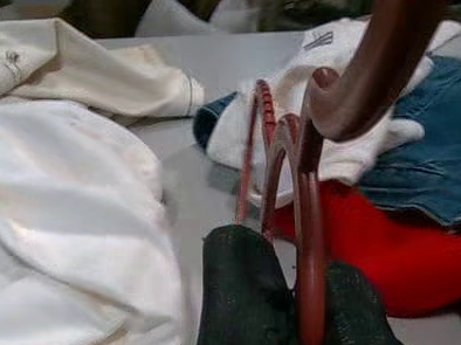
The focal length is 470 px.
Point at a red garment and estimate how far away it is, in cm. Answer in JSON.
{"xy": [424, 267], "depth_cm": 20.5}
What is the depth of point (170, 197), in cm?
33.1
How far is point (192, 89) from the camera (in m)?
0.451
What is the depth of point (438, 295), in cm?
20.6
